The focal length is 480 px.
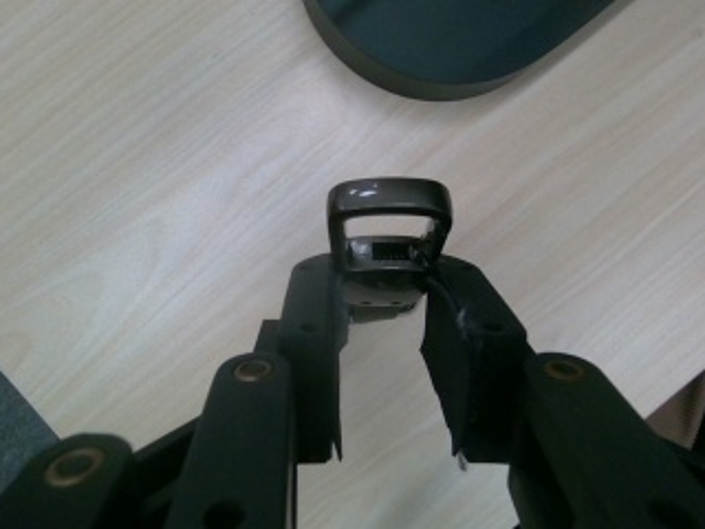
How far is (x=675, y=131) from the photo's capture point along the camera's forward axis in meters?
0.27

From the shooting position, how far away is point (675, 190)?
270mm

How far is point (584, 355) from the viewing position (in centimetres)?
26.9

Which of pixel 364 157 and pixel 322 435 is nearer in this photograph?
pixel 322 435

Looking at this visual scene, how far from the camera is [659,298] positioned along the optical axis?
0.891 ft

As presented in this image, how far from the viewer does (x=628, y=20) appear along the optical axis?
10.36 inches

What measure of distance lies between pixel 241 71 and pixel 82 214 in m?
0.11

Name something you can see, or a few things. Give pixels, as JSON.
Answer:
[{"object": "small dark key fob", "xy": [388, 234]}]

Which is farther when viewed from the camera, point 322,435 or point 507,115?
point 507,115

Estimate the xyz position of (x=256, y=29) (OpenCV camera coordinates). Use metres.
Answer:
(-0.050, -0.122, 0.246)

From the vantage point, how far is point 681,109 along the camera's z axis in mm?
268

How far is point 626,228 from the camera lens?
0.27 m

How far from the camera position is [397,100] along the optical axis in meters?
0.25

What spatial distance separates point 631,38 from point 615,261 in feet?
0.40

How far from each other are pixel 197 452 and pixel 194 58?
23.7 centimetres

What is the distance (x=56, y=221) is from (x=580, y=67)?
29.1 centimetres

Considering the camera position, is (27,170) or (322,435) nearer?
(322,435)

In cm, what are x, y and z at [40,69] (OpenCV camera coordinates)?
(-16.0, -10.0, 23.8)
